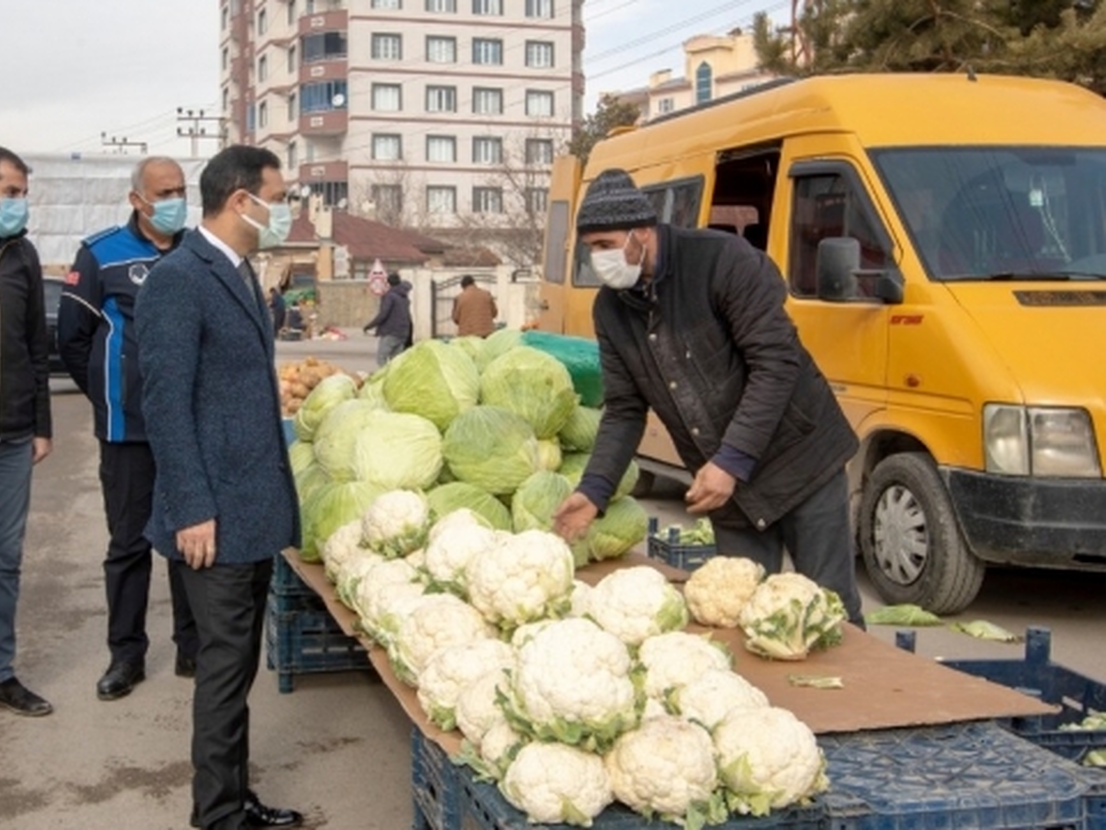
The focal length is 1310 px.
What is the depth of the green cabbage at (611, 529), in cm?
532.4
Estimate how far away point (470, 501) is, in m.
5.54
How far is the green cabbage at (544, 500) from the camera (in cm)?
542.6
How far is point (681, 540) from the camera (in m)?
6.74
